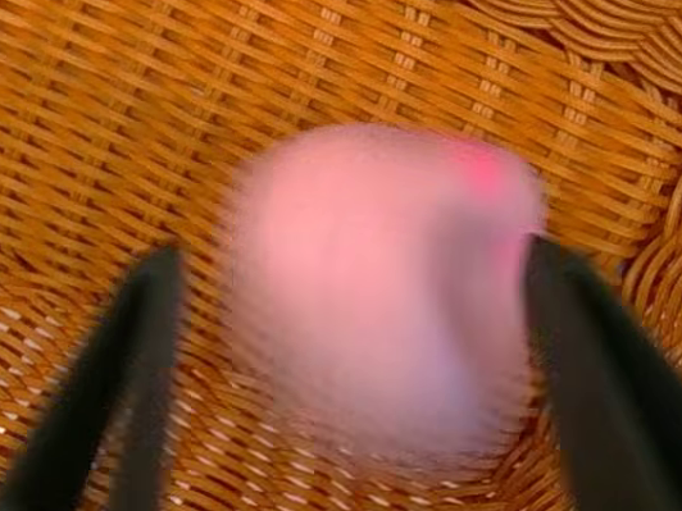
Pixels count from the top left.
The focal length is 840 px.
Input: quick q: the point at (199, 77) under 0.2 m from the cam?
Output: no
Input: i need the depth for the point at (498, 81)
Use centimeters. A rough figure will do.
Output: It's about 29 cm away.
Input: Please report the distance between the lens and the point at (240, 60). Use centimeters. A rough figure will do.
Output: The camera is 29 cm from the point at (240, 60).
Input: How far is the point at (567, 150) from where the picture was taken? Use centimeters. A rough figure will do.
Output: The camera is 30 cm from the point at (567, 150).
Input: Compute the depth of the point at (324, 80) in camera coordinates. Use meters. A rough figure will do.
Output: 0.29 m, roughly.
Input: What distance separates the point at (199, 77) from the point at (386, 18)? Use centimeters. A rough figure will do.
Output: 7 cm or so.
